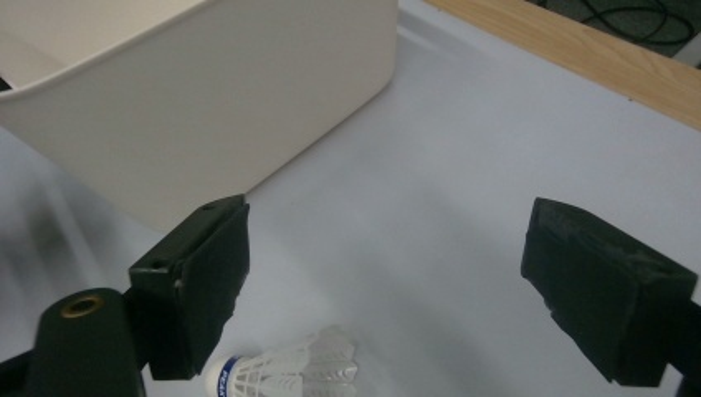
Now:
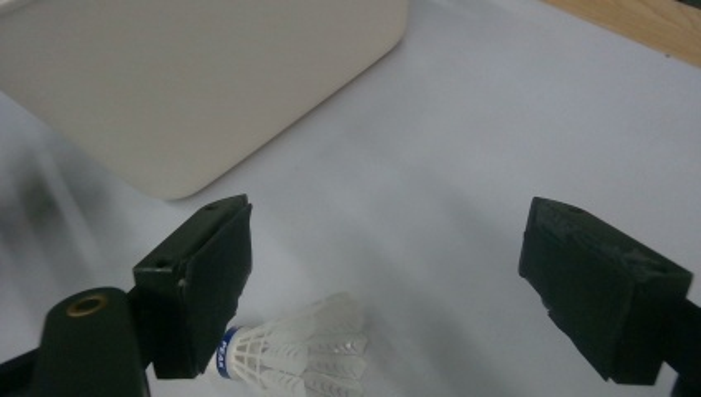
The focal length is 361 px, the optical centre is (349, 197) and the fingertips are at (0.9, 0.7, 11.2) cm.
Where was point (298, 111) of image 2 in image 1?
[297, 147]
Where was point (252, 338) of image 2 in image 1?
[251, 367]
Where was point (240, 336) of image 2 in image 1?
[240, 366]
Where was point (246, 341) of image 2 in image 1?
[245, 371]
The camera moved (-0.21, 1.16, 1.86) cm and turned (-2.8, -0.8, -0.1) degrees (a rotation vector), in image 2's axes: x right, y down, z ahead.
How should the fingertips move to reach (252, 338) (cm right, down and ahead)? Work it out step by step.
In image 1: (251, 367)
Lens distortion: small
Without the rotation = (251, 367) rotated by (2.8, 0.8, 0.1) degrees = (258, 345)
Shift in y = 345 - 338 = 7 px, too small to triangulate
Estimated depth ≈ 17.2 cm
Right of the camera = (x - centre x) · depth / focal length = (252 - 349) · 17.2 / 361 = -4.6 cm
Down from the camera = (y - centre y) · depth / focal length = (338 - 197) · 17.2 / 361 = 6.7 cm
From the fingertips = (right, down, depth) - fingertips = (-4.6, 6.7, 17.2) - (0.9, 0.7, 11.2) = (-5.5, 6.0, 6.0) cm
Between the fingers? no
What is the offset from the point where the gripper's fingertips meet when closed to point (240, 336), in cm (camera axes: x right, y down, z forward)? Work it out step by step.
In image 1: (240, 366)
Lens distortion: small
Without the rotation = (240, 366) rotated by (2.8, 0.8, 0.1) degrees = (247, 344)
Shift in y = 344 - 336 = 8 px, too small to triangulate
Estimated depth ≈ 17.7 cm
Right of the camera = (x - centre x) · depth / focal length = (240 - 349) · 17.7 / 361 = -5.3 cm
Down from the camera = (y - centre y) · depth / focal length = (336 - 197) · 17.7 / 361 = 6.8 cm
From the fingertips = (right, down, depth) - fingertips = (-5.3, 6.8, 17.7) - (0.9, 0.7, 11.2) = (-6.2, 6.1, 6.5) cm
Between the fingers? no
